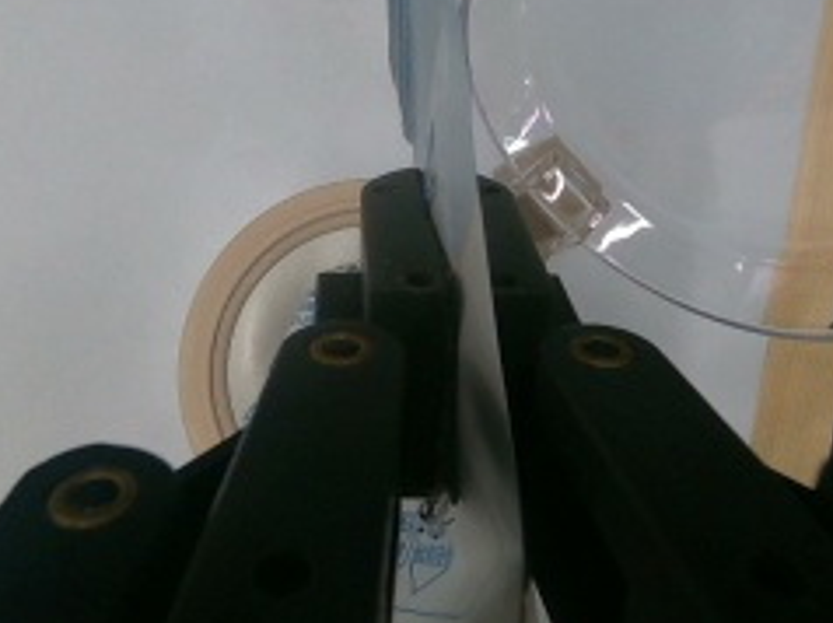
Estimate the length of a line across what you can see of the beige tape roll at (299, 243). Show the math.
Physical size ~ 5.4 cm
Opposite edges: (184, 403), (341, 184)
Size in pixels = sqrt((341 - 184)**2 + (403 - 184)**2) = 269 px
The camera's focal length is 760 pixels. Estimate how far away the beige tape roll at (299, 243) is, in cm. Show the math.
Depth = focal length * physical size / size in pixels = 760 * 5.4 / 269 = 15.3 cm
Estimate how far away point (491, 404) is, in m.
0.08
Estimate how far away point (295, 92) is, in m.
0.25
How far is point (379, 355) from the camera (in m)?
0.08
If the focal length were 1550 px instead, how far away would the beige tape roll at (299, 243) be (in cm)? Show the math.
Depth = focal length * physical size / size in pixels = 1550 * 5.4 / 269 = 31.1 cm
